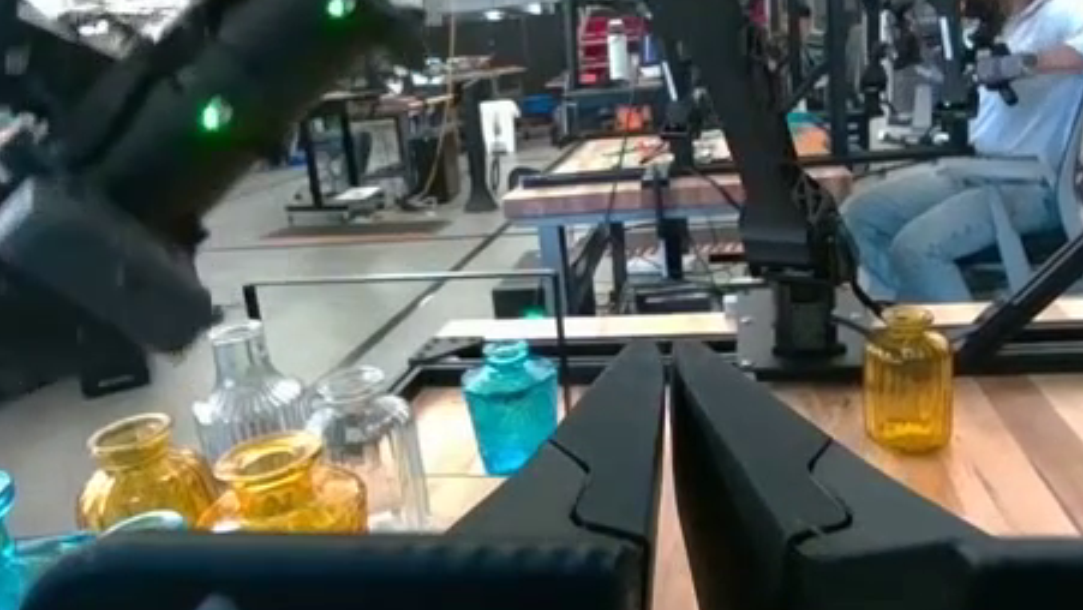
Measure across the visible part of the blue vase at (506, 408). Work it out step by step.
Actual size: about 6.2 cm
Edges: (469, 408), (555, 408)
Size in the image = 555 - 469 = 86 px
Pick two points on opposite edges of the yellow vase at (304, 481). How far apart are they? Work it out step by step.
Actual size: about 5.9 cm
Edges: (224, 481), (361, 481)
Size in the image = 361 - 224 = 137 px
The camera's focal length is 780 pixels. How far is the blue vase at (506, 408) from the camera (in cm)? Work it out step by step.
Depth = focal length * actual size / size in the image = 780 * 6.2 / 86 = 56.2 cm
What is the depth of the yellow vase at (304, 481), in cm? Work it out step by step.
Depth = focal length * actual size / size in the image = 780 * 5.9 / 137 = 33.6 cm
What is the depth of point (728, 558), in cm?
7.4
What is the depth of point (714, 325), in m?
0.813
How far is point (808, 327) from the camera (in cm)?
68.1
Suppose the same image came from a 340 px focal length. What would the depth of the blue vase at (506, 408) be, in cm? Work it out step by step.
Depth = focal length * actual size / size in the image = 340 * 6.2 / 86 = 24.5 cm
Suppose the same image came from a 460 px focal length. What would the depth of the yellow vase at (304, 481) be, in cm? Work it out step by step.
Depth = focal length * actual size / size in the image = 460 * 5.9 / 137 = 19.8 cm
